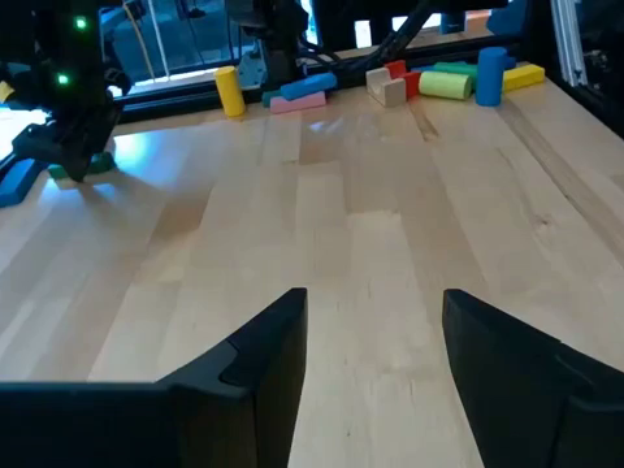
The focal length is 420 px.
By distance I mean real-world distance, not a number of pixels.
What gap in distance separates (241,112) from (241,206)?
22.4 centimetres

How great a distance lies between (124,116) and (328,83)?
1.007ft

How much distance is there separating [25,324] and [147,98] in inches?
16.67

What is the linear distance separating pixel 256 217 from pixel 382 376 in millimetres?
200

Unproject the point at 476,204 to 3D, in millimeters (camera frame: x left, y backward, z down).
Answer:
(-141, -356, -25)

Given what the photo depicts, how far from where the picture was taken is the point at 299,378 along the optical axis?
0.09 metres

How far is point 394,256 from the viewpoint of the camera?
324mm

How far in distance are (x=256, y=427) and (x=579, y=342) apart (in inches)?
9.79

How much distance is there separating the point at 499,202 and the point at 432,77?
0.774ft

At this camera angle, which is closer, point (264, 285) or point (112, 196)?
point (264, 285)

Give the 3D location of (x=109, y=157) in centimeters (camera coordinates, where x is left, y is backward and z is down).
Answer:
(24.6, -52.1, -9.3)

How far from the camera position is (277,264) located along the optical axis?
34.0 cm

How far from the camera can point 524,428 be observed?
0.220ft

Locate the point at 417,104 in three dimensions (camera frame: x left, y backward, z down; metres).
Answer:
(-0.132, -0.521, -0.161)

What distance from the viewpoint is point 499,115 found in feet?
1.54

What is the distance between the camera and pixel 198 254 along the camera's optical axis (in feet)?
1.21

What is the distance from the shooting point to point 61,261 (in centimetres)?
39.3

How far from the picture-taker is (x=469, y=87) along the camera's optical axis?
50.3 cm

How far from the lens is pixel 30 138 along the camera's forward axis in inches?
17.05

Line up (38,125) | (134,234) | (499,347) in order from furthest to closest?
(38,125) → (134,234) → (499,347)

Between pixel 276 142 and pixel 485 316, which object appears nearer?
pixel 485 316

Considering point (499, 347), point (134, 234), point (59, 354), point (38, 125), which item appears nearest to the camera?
point (499, 347)
